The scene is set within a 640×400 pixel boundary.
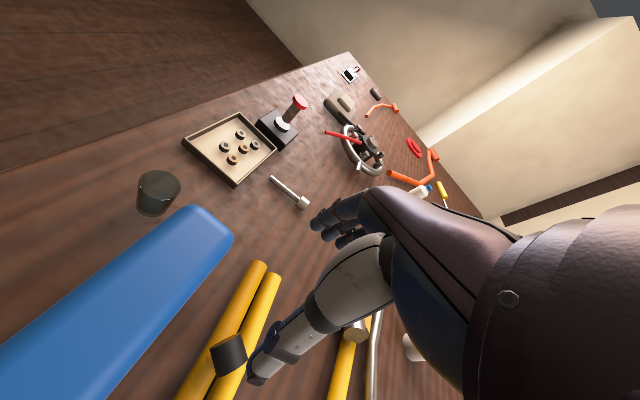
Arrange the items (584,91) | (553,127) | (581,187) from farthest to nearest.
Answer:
(581,187), (553,127), (584,91)

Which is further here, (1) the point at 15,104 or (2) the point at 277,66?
(2) the point at 277,66

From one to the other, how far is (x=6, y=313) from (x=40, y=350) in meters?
0.13

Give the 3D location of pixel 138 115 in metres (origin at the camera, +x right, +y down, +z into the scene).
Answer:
(-1.011, -0.471, 1.251)

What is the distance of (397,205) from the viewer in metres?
0.09

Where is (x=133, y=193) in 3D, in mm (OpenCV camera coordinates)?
(-326, -11, 392)

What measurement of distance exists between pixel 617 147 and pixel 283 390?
327.6 centimetres

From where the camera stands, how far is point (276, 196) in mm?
610

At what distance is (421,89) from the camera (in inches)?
113.73

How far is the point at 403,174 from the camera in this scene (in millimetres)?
1402

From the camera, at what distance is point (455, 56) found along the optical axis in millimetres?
2601

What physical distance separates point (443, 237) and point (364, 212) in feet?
0.14

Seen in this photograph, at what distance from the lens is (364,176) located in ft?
3.37

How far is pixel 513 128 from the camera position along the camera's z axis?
2.17 m

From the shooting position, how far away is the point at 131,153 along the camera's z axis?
421mm

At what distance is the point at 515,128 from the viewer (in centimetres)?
216.2

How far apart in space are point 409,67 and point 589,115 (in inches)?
68.79

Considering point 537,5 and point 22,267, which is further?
point 537,5

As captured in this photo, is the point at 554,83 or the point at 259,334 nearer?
the point at 259,334

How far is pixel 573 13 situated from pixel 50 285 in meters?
3.85

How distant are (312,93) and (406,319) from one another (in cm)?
115.9

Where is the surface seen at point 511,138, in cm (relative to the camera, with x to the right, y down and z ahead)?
(189.3, -60.8, 221.9)

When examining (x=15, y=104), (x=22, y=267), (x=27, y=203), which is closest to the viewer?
(x=22, y=267)
